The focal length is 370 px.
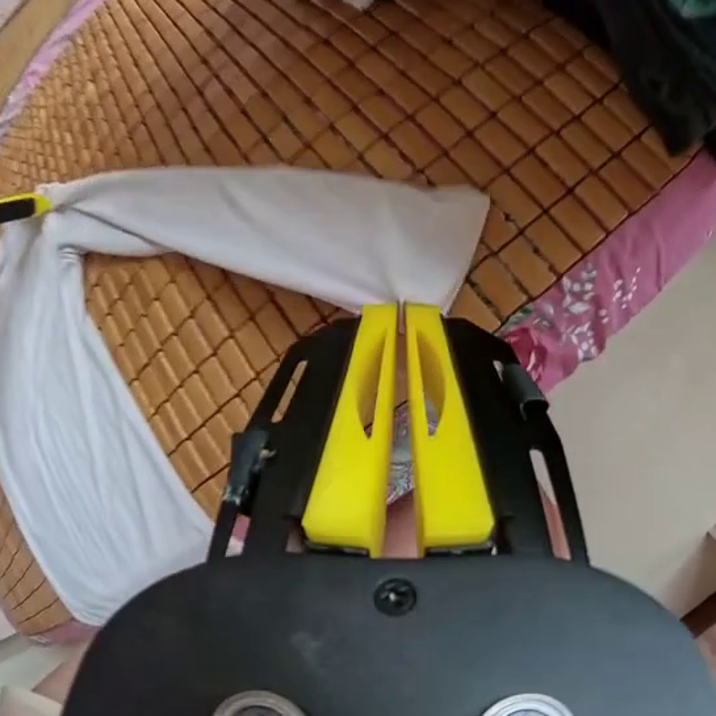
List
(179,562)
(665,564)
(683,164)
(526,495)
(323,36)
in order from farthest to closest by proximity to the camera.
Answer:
(665,564)
(179,562)
(323,36)
(683,164)
(526,495)

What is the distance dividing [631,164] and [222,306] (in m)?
0.32

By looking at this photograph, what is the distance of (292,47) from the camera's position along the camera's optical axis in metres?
0.25

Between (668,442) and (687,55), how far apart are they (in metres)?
0.83

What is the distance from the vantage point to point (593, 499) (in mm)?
718

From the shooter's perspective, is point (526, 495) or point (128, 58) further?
point (128, 58)

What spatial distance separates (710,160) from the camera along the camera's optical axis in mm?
157

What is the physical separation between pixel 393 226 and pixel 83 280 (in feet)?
1.16

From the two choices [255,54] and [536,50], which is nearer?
[536,50]

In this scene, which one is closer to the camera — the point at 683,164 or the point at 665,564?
the point at 683,164

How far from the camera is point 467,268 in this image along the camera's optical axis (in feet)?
0.73

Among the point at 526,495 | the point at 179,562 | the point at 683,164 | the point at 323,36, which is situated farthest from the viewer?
the point at 179,562

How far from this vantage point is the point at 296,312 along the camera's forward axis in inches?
10.36

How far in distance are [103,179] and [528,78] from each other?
39.4 centimetres

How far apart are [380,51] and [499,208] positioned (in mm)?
165

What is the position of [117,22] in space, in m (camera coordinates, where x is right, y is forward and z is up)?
(-0.382, 0.333, 0.469)

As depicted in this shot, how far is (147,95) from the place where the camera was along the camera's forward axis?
0.30 meters

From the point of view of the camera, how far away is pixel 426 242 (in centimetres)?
22.7

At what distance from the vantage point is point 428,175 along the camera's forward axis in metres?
0.22

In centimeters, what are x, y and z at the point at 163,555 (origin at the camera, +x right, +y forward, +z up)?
(-20.8, 34.0, -21.3)

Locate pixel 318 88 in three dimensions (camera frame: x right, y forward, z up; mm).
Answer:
(-37, 243, 211)

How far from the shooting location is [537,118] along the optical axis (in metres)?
0.20

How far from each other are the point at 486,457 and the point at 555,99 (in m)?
0.26
